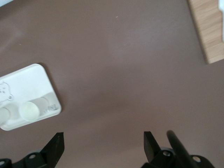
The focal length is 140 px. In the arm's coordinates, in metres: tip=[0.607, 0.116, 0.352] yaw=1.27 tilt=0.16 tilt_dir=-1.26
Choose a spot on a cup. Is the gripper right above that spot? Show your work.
Cup: pixel (29, 111)
Spot straight below the gripper: (121, 81)
Offset right in the image ≈ -0.317 m
Offset up in the image ≈ -0.094 m
Image right, in the arm's axes = (cos(yaw), sin(yaw)) = (cos(1.27), sin(1.27)) = (0.296, 0.955)
Image up, in the arm's axes = (-sin(yaw), cos(yaw)) = (-0.955, 0.296)
Move = offset right · image right + offset up · image up = -0.317 · (0.296, 0.955) + (-0.094) · (-0.955, 0.296) = (-0.004, -0.331) m
Goal = tip + move = (0.607, 0.116) + (-0.004, -0.331) = (0.603, -0.215) m
Distance to move = √((-0.004)² + (-0.331)²) = 0.331 m
Lined up (within 0.02 m)? 0.331 ≥ 0.02, so no
